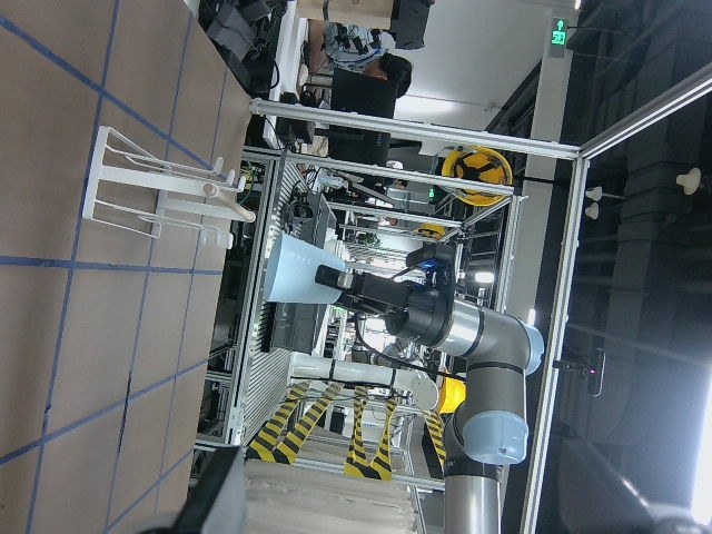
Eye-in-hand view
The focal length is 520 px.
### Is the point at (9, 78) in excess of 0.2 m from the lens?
Yes.

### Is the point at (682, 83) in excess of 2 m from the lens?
No.

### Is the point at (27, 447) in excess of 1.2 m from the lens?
No.

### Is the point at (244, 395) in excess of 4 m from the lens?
No.

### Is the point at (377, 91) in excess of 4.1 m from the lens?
No.

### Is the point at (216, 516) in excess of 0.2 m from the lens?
No.

